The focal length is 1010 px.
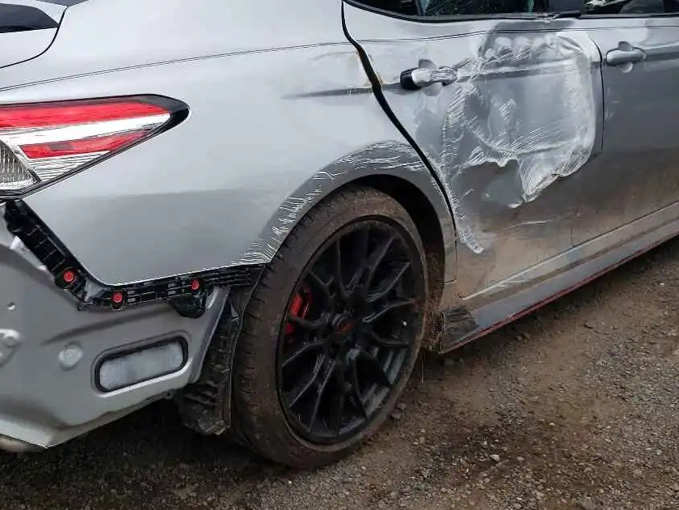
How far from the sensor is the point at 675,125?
403 centimetres

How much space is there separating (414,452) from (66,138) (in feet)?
5.00

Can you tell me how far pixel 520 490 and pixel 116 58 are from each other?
5.32ft

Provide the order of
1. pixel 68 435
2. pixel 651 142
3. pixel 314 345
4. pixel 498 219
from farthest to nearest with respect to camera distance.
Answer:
pixel 651 142, pixel 498 219, pixel 314 345, pixel 68 435

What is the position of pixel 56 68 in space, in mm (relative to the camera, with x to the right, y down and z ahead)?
(-591, -389, 2060)

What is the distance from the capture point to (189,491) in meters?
2.76

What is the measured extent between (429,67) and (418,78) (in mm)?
74

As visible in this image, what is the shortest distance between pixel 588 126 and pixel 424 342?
3.10 ft

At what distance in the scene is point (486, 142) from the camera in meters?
3.06

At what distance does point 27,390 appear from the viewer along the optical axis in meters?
2.10

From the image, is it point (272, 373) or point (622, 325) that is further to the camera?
point (622, 325)

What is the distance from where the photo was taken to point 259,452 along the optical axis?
8.93 ft

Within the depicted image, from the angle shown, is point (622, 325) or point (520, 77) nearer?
point (520, 77)

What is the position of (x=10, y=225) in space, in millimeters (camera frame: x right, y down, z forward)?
(-650, -57, 1950)

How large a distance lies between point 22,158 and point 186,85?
43 cm

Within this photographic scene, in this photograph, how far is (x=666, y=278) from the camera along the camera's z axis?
4515mm

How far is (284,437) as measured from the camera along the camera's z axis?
2.69m

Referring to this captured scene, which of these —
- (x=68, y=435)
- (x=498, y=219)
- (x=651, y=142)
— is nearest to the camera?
(x=68, y=435)

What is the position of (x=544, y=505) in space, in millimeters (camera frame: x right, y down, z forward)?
(542, 668, 2824)

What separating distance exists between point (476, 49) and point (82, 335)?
1.51m

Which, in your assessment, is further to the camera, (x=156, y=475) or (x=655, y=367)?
(x=655, y=367)

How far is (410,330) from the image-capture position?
3030 mm

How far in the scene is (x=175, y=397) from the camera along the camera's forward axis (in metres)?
2.54
